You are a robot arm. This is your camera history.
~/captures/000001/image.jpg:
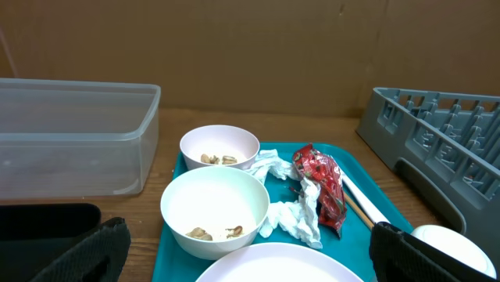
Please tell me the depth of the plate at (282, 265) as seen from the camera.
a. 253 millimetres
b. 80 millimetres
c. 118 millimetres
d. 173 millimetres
a.
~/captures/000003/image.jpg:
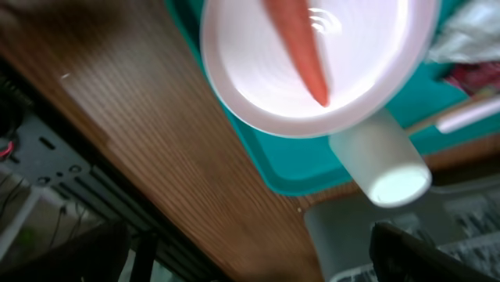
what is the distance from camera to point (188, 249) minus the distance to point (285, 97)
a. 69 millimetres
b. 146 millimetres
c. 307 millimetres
b.
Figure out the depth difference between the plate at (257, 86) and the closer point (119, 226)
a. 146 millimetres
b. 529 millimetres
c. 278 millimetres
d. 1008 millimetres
a.
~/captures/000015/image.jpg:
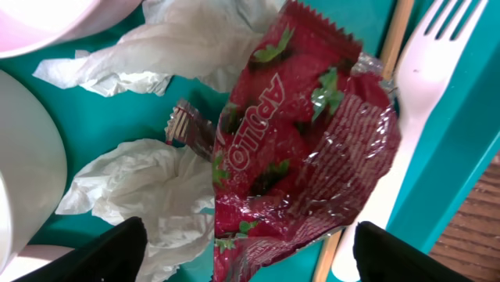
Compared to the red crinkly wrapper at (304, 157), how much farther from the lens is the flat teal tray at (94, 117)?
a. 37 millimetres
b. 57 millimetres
b.
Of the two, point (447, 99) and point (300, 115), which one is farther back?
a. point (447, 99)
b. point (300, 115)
a.
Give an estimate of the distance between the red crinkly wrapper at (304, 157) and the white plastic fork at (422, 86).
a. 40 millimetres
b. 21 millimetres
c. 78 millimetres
c.
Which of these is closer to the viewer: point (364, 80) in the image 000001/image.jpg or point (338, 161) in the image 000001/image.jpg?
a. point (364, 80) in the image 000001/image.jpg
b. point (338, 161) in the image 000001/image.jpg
b.
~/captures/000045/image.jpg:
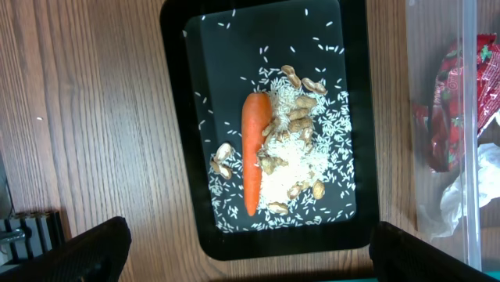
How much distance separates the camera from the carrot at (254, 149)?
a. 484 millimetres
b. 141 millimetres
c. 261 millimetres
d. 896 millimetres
c.
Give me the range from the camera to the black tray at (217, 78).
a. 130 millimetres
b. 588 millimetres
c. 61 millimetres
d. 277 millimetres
d.
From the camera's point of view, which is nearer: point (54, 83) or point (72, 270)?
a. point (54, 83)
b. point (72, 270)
b.
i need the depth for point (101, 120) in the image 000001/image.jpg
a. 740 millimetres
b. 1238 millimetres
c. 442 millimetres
c.
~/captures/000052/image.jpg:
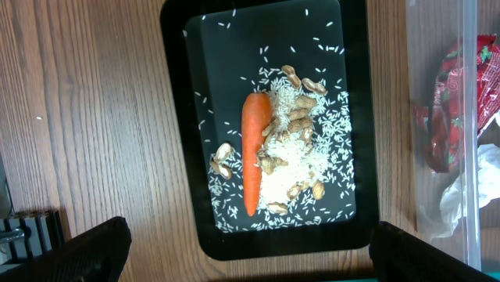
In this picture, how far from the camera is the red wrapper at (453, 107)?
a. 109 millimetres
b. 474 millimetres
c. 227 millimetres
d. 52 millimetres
c.
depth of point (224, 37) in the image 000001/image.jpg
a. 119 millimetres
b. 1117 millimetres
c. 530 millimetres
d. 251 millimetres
c.
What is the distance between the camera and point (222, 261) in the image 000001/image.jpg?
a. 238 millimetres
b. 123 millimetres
a.
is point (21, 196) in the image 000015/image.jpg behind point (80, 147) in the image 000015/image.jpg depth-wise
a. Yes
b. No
b.
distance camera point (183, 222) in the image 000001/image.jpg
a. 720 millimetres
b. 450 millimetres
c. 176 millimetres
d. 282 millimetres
d.
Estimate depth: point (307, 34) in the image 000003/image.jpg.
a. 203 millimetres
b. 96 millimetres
a.
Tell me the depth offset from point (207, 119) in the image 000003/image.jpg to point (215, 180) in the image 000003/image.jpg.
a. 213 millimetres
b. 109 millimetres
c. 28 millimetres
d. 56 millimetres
d.
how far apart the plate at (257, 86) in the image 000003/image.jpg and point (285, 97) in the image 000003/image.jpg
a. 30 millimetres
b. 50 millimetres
a.
